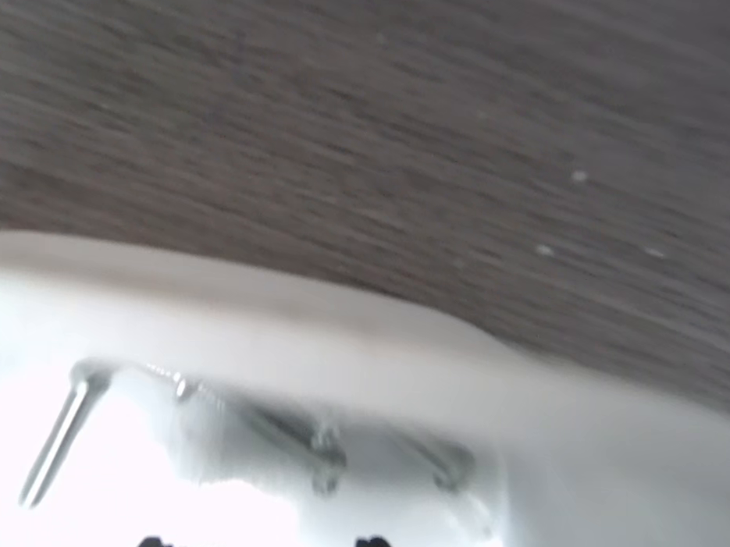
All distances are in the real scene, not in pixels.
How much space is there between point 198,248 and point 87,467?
0.05m

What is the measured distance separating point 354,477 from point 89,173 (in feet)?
0.25

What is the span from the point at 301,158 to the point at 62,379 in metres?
0.06

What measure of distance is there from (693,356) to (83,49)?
0.13 meters

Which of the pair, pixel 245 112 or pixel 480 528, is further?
pixel 480 528

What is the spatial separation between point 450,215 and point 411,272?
0.041 ft

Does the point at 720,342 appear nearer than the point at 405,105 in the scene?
No

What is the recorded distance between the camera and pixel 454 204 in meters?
0.10

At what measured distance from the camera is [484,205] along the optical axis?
10.4 cm

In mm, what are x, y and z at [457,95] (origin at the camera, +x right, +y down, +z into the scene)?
(16, -30, 98)

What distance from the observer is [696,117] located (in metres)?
0.11

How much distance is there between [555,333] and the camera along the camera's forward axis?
112 millimetres

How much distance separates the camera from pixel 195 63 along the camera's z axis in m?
0.09

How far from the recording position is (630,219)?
10.9cm

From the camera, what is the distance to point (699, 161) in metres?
0.11

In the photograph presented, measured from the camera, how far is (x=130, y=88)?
87 mm

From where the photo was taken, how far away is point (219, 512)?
0.11 meters

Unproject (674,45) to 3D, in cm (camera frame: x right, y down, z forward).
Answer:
(5.3, -3.8, 10.2)

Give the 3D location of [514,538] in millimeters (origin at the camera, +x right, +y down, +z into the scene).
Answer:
(30, 52, 120)

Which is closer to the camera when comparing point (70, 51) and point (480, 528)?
point (70, 51)

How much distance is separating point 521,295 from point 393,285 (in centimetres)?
2.5
